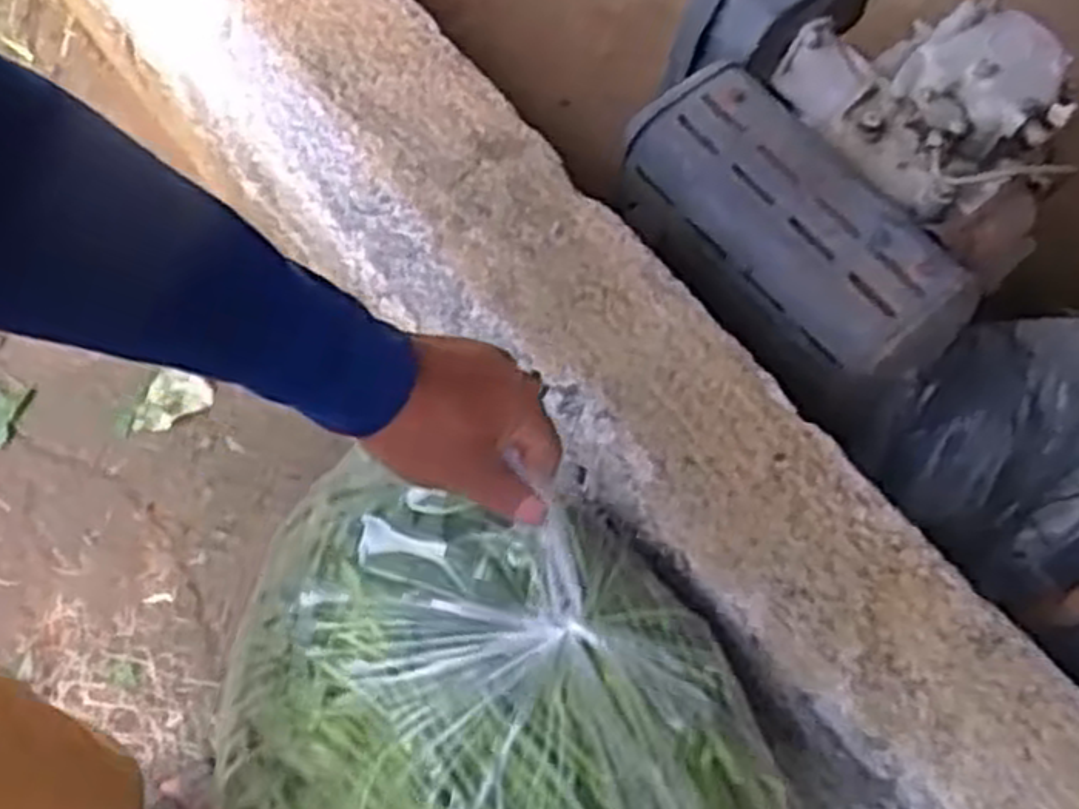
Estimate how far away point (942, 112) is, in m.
0.812
